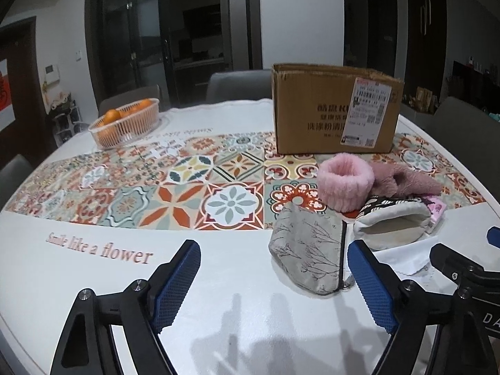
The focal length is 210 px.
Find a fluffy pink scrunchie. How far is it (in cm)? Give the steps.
Position in the image: (346, 176)
Edges: (318, 171), (368, 193)
Size in the image = √((368 − 318)² + (193 − 171)²) = 55 px
True size ≈ 6.6 cm
Distance = focal length × true size ÷ size in the image = 210 × 6.6 ÷ 55 = 25.2 cm
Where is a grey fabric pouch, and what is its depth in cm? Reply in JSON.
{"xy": [307, 242], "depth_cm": 20.6}
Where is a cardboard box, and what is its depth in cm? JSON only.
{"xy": [311, 96], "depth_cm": 31.3}
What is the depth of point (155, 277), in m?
0.07
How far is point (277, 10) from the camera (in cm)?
107.0
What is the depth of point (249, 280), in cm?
19.3
